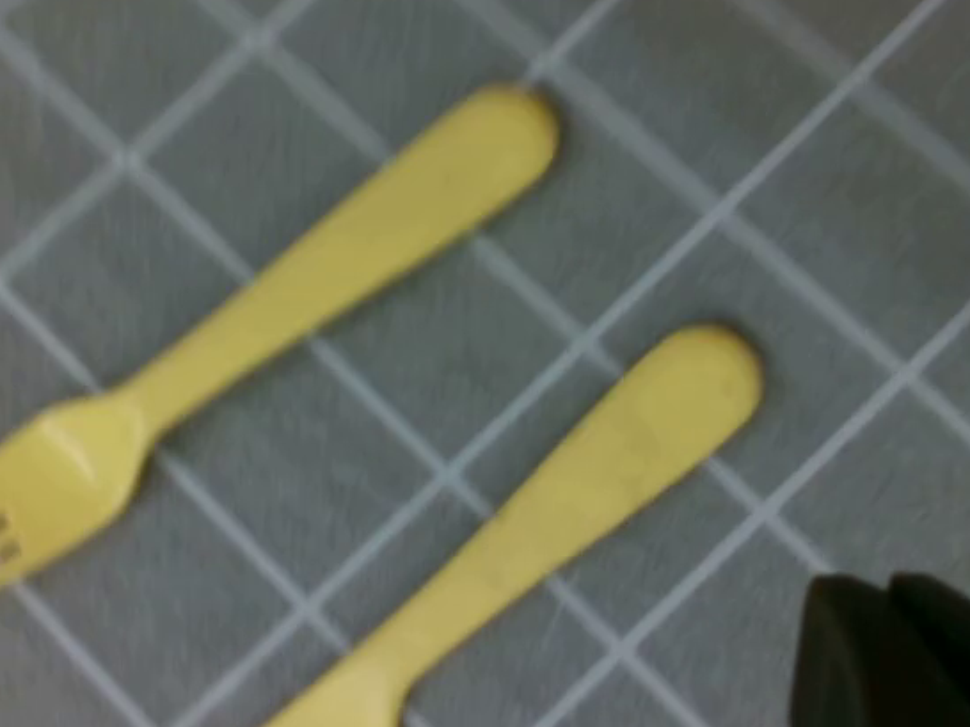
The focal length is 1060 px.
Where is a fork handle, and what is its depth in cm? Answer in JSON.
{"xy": [491, 146], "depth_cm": 20.8}
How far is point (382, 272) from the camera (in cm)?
20.6
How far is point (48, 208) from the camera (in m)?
0.22
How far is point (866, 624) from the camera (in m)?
0.10
